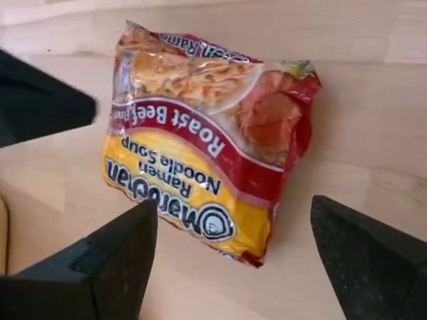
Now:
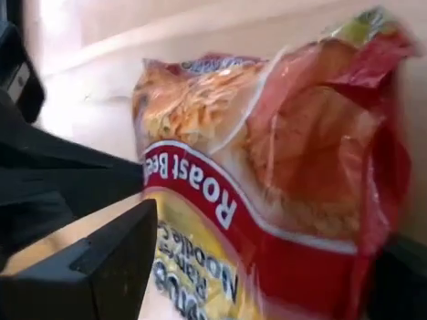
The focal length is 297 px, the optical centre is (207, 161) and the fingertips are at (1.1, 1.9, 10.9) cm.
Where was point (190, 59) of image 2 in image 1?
[167, 32]
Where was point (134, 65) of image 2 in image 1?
[103, 26]
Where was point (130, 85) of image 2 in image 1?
[101, 42]
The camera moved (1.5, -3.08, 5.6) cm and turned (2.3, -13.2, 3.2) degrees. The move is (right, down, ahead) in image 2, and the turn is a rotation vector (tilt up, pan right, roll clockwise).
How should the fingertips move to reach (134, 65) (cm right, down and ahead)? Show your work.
Match in image 1: (103, 26)
Lens distortion: small
With the camera's turn undone = (103, 26) rotated by (-2.3, 13.2, -3.2) degrees = (170, 51)
Parallax in x = 170 − 134 = 36 px
Pixels from centre = 170 − 207 = -37 px
Depth = (focal length × move right − pixels from centre × move ahead) / parallax = (297 × 1.5 − (-37) × 5.6) / 36 = (445.5 − (-207.2)) / 36 = 652.7 / 36 = 18.1 cm
Right of the camera = (x − centre x) × depth / focal length = (134 − 207) × 18.1 / 297 = -4.4 cm
Down from the camera = (y − centre y) × depth / focal length = (65 − 161) × 18.1 / 297 = -5.9 cm
Offset = (right, down, depth) − fingertips = (-4.4, -5.9, 18.1) − (1.1, 1.9, 10.9) = (-5.5, -7.8, 7.2) cm
Between the fingers? no
